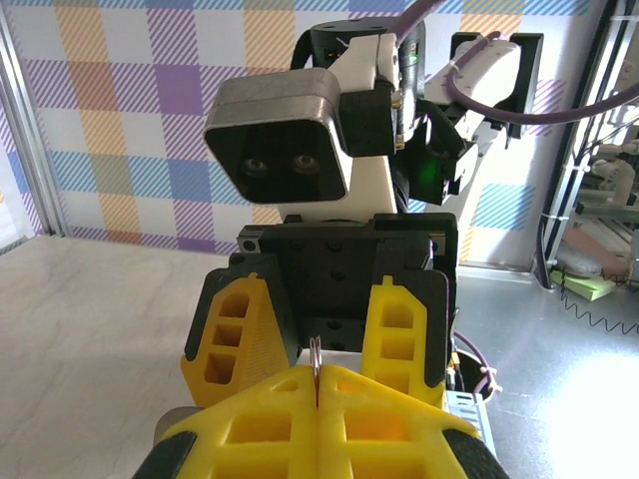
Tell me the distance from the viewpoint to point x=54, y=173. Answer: ~0.850m.
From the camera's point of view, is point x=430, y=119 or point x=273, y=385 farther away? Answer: Point x=430, y=119.
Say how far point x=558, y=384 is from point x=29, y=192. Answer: ~1.027m.
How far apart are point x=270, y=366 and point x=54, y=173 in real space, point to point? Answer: ~0.913m.
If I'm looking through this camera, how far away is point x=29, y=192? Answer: ~0.836m.
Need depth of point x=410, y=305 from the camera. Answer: ~0.129m.
